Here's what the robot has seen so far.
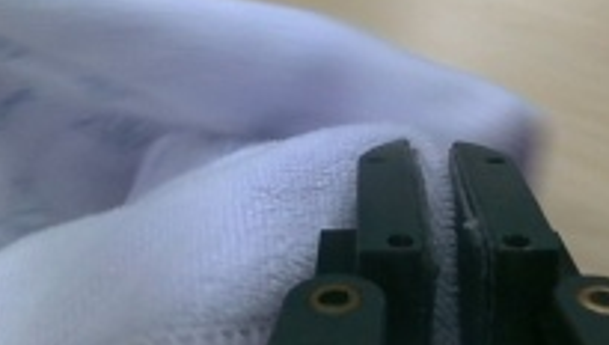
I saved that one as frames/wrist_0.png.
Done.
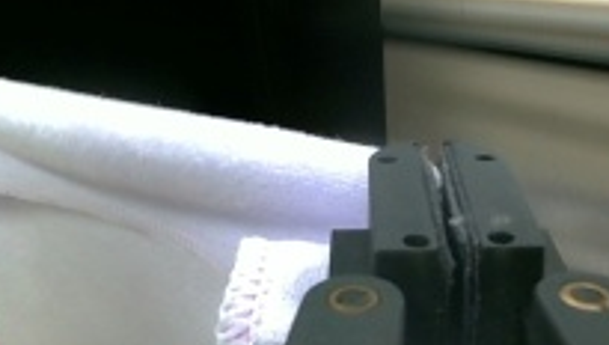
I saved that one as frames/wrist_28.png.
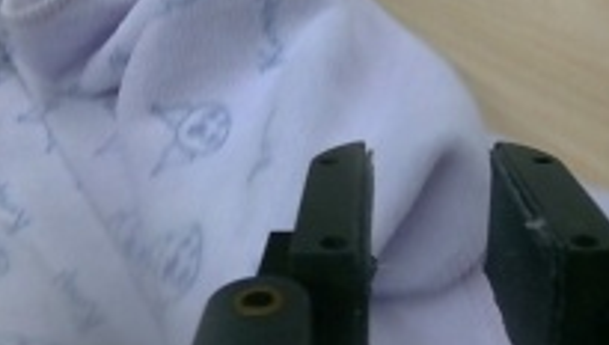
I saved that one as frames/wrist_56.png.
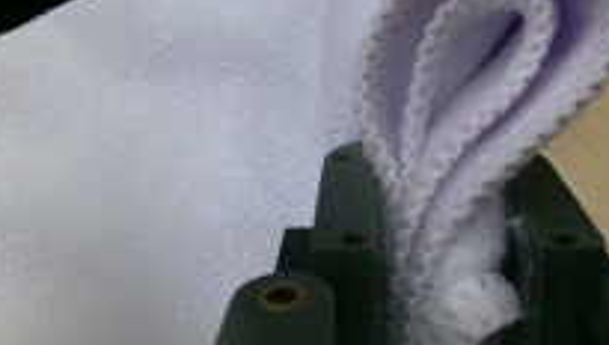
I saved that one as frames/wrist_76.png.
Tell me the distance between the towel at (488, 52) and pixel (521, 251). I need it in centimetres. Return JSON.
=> {"estimate_cm": 2.8}
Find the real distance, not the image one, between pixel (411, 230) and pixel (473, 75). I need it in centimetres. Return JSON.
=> {"estimate_cm": 2.3}
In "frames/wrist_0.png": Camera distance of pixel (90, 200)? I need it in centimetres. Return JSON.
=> {"estimate_cm": 17.5}
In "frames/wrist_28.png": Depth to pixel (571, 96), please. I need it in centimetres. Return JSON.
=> {"estimate_cm": 143.0}
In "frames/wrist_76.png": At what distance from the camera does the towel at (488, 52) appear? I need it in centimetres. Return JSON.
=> {"estimate_cm": 8.7}
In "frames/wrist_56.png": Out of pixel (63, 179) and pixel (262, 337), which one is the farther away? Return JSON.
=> {"estimate": "pixel (63, 179)"}
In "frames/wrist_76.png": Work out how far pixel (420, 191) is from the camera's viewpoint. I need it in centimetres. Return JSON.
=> {"estimate_cm": 8.9}
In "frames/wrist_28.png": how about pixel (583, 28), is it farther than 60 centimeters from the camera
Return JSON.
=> {"estimate": true}
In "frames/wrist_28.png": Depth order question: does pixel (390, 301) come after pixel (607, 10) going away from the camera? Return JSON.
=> {"estimate": false}
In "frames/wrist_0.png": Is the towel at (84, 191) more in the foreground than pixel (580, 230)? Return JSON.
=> {"estimate": true}
